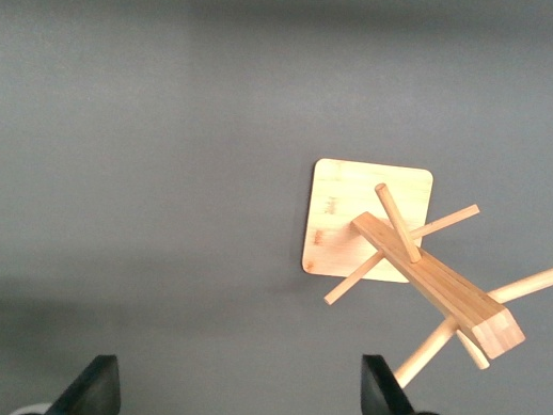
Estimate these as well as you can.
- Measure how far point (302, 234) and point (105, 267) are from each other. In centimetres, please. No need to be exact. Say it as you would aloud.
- Twenty-eight centimetres.
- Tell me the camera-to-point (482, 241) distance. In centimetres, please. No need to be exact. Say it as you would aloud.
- Sixty centimetres.
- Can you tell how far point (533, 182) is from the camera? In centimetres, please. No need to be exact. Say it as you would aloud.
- Fifty-nine centimetres.
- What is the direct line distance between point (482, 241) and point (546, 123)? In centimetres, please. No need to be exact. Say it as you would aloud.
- Eighteen centimetres.
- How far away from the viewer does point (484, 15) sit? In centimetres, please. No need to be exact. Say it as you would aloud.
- Fifty-five centimetres.
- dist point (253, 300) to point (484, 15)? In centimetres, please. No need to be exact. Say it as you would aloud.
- Forty-nine centimetres.
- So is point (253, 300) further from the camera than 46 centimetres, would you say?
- Yes.
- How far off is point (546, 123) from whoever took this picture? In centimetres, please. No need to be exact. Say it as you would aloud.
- Fifty-eight centimetres.
